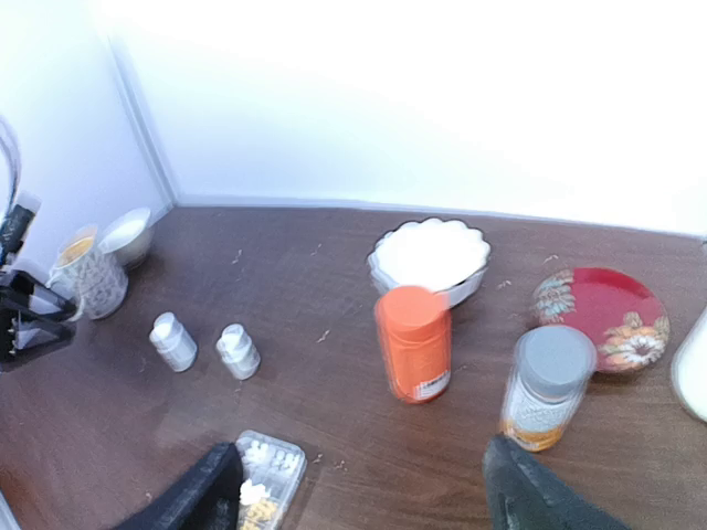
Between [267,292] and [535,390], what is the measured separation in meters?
0.370

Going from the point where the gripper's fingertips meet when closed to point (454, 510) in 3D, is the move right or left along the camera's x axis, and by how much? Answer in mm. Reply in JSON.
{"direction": "right", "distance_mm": 73}

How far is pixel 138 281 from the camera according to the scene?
0.585m

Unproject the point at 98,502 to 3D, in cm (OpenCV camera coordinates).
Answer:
(-27.1, 25.1, 26.8)

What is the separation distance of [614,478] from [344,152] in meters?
0.605

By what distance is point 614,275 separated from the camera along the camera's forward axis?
37.6cm

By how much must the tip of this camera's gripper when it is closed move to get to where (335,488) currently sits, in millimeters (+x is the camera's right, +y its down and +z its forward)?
(-21, 135, 182)

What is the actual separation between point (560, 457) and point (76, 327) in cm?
70.3

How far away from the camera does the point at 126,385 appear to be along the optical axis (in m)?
0.396

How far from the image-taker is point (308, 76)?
575 millimetres

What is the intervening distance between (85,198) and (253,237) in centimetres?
45.1

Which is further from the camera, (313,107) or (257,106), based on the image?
(257,106)

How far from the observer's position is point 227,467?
8.7 centimetres

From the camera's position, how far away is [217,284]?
534mm

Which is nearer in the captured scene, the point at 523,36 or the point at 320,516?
the point at 320,516

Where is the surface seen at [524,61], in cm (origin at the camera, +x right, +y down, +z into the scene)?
(22.7, -27.6, 43.1)

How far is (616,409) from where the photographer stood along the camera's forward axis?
0.271m

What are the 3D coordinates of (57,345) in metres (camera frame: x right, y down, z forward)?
(-0.271, 0.074, 0.256)

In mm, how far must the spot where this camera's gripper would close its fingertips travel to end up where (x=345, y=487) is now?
226

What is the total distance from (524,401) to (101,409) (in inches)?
18.44

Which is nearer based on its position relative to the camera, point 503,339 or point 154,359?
point 503,339

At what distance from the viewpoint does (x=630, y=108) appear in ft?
1.303

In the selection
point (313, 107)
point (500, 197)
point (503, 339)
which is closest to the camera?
point (503, 339)

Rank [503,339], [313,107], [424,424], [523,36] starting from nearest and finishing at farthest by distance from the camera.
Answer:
[424,424]
[503,339]
[523,36]
[313,107]

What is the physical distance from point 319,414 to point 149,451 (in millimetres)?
193

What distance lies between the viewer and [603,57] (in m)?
0.376

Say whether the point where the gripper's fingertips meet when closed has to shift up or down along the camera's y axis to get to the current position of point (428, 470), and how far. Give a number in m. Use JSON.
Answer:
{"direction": "down", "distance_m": 0.118}
